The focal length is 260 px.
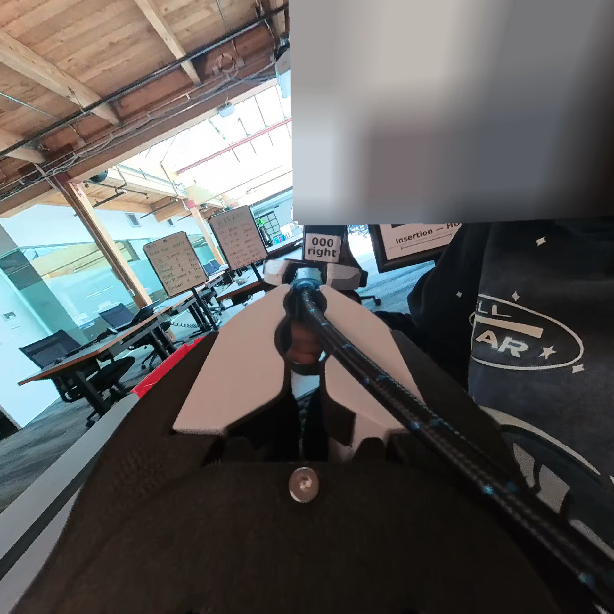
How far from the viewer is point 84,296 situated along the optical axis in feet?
16.09

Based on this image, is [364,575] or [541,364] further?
[541,364]

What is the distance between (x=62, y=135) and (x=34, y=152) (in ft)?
1.42

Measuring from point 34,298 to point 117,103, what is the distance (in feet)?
11.52

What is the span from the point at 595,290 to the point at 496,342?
7.7cm

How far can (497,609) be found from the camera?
0.119ft

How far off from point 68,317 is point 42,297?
507mm

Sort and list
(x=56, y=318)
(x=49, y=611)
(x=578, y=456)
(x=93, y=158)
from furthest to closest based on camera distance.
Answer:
(x=56, y=318)
(x=93, y=158)
(x=578, y=456)
(x=49, y=611)

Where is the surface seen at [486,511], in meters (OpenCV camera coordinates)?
(0.034, 0.039, 0.049)

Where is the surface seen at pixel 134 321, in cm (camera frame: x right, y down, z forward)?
(-175.7, 14.5, 261.8)

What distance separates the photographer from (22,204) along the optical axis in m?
3.90

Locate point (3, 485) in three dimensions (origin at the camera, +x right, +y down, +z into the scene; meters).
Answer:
(-2.652, 1.558, 2.241)

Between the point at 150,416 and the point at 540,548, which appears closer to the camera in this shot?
the point at 540,548

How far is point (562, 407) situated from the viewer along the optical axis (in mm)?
165

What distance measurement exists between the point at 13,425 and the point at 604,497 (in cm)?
571.8

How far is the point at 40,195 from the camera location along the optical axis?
386.6 centimetres

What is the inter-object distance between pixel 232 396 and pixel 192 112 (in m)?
4.76

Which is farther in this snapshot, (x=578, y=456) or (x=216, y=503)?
(x=578, y=456)

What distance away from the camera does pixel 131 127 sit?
350.1 cm

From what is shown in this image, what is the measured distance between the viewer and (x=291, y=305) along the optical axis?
0.12 meters

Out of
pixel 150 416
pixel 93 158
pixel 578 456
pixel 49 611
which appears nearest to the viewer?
pixel 49 611

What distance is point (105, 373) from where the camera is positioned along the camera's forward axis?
2.55m

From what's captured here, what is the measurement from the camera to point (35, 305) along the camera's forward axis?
447.8 cm
